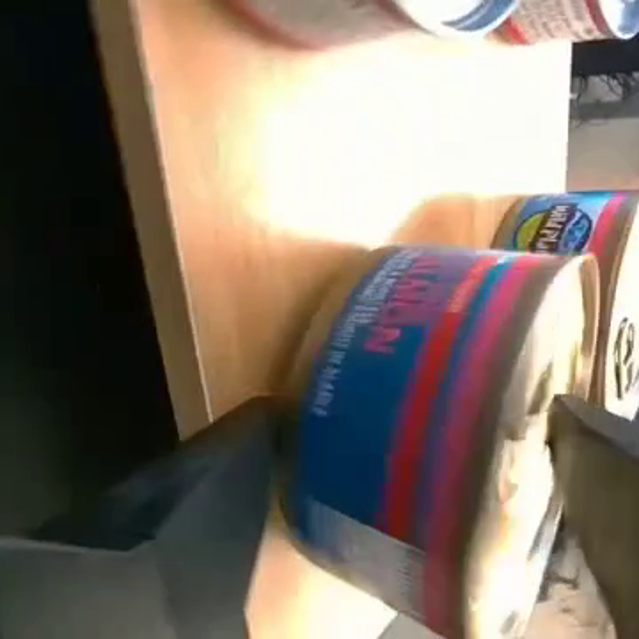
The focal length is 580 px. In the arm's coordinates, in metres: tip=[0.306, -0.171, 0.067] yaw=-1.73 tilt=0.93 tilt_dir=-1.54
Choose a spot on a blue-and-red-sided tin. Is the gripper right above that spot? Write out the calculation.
Blue-and-red-sided tin: pixel (435, 451)
Where the gripper would land: (420, 418)
Error right in the picture ≈ -0.008 m, after correcting for the viewing angle (in raw pixels, the point is right of the landing spot)
Error up in the picture ≈ -0.001 m
Picture right, in the arm's axes = (cos(yaw), sin(yaw)) = (cos(-1.73), sin(-1.73)) = (-0.159, -0.987)
Picture up, in the arm's axes = (-sin(yaw), cos(yaw)) = (0.987, -0.159)
Move = error right × picture right + error up × picture up = -0.008 × (-0.159, -0.987) + (-0.001) × (0.987, -0.159) = (0.000, 0.008) m
Target = tip + move = (0.306, -0.171) + (0.000, 0.008) = (0.306, -0.163) m
Length of the move = √(0.000² + 0.008²) = 0.008 m
Lined up (within 0.02 m)? 0.008 < 0.02, so yes
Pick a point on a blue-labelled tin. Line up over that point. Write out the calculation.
Blue-labelled tin: pixel (622, 291)
Where the gripper would land: (420, 418)
Error right in the picture ≈ 0.106 m
Error up in the picture ≈ 0.013 m
Picture right, in the arm's axes = (cos(yaw), sin(yaw)) = (cos(-1.73), sin(-1.73)) = (-0.159, -0.987)
Picture up, in the arm's axes = (-sin(yaw), cos(yaw)) = (0.987, -0.159)
Move = error right × picture right + error up × picture up = 0.106 × (-0.159, -0.987) + 0.013 × (0.987, -0.159) = (-0.004, -0.107) m
Target = tip + move = (0.306, -0.171) + (-0.004, -0.107) = (0.302, -0.278) m
Length of the move = √((-0.004)² + (-0.107)²) = 0.107 m
Lined up to begin with (within 0.02 m)? 0.107 ≥ 0.02, so no
